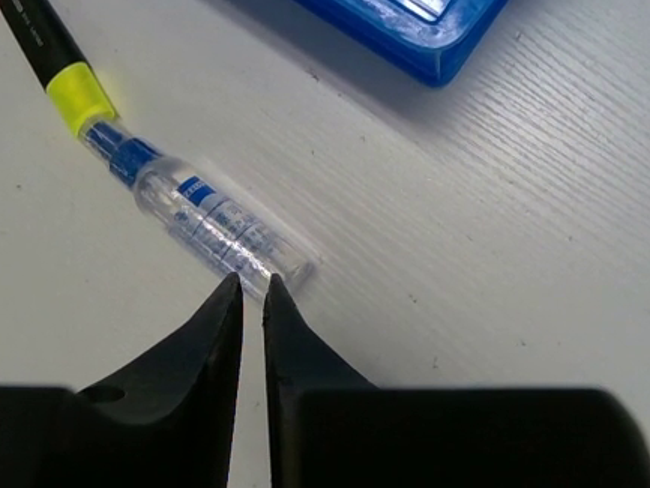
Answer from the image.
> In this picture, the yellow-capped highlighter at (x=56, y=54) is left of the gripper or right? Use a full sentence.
The side of the gripper that the yellow-capped highlighter at (x=56, y=54) is on is the left.
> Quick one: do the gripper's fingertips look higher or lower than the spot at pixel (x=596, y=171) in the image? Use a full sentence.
The gripper's fingertips are lower in the image.
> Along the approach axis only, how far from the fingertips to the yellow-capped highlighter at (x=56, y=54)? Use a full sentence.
The yellow-capped highlighter at (x=56, y=54) lies ahead of the gripper tips, along the gripper axis, by 7.0 in.
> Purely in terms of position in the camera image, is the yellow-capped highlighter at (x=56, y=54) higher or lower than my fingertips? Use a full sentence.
In the camera image, the yellow-capped highlighter at (x=56, y=54) appears higher than the fingertips.
